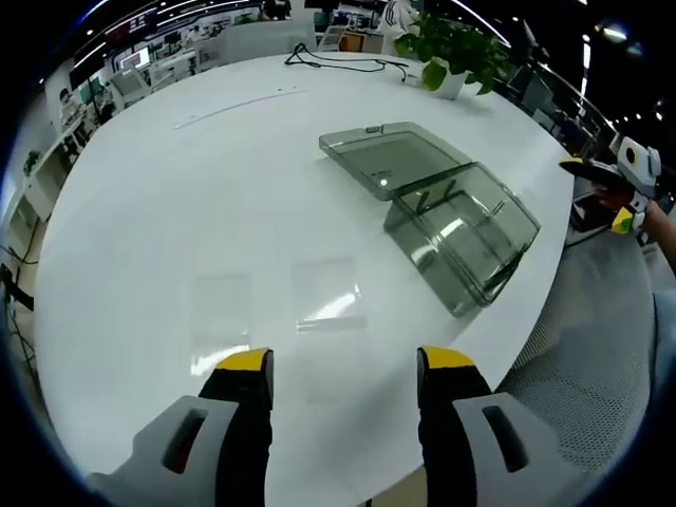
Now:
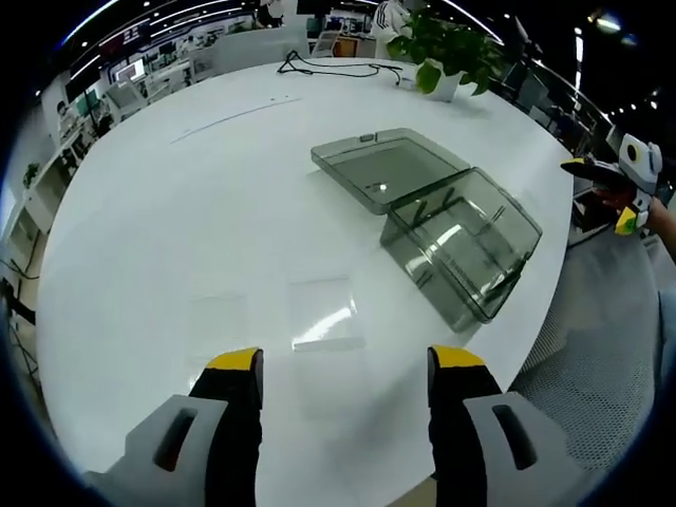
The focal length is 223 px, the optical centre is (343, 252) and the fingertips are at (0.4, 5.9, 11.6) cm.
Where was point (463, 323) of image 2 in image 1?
[462, 309]
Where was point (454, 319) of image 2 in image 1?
[454, 305]
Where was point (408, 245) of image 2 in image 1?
[413, 232]
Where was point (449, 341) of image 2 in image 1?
[448, 327]
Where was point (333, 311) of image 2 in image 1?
[337, 293]
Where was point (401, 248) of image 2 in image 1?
[406, 234]
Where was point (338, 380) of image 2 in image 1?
[340, 361]
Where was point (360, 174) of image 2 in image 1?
[366, 163]
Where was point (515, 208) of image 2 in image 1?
[515, 203]
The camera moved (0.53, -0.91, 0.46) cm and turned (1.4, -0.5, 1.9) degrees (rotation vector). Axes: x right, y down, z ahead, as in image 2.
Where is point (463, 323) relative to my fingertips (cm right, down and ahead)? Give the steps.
Same point in image 1: (462, 309)
Lens distortion: too large to triangulate
Depth by eye ≈ 15.2 cm
Right of the camera ≈ 9.5 cm
Down from the camera ≈ 5.7 cm
From the fingertips = (right, down, depth) − fingertips = (9.5, 5.7, 15.2) − (0.4, 5.9, 11.6) = (9.1, -0.2, 3.6) cm
Between the fingers? no
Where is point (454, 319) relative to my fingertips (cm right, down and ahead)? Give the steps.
Same point in image 1: (454, 305)
Lens distortion: too large to triangulate
Depth by eye ≈ 15.8 cm
Right of the camera ≈ 9.0 cm
Down from the camera ≈ 5.4 cm
From the fingertips = (right, down, depth) − fingertips = (9.0, 5.4, 15.8) − (0.4, 5.9, 11.6) = (8.6, -0.5, 4.2) cm
Between the fingers? no
